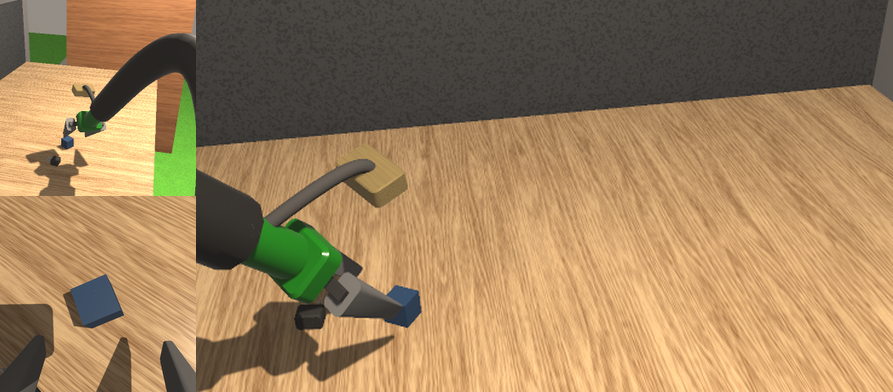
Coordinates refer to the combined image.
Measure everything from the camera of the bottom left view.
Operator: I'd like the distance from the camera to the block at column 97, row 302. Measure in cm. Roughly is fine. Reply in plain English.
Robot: The estimated depth of the block at column 97, row 302 from the camera is 17 centimetres.
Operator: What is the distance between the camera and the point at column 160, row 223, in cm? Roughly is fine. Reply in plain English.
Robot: The range from the camera to the point at column 160, row 223 is 21 centimetres.
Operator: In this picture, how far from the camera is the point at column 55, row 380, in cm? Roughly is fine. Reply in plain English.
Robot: Relative to the camera, the point at column 55, row 380 sits at a depth of 20 centimetres.
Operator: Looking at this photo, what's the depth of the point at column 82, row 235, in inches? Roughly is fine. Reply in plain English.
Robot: The z-distance from the camera to the point at column 82, row 235 is 9 inches.
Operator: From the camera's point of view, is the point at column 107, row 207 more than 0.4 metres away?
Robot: no
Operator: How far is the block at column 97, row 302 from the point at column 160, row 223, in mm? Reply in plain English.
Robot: Going straight from the block at column 97, row 302 to the point at column 160, row 223 covers 99 millimetres.
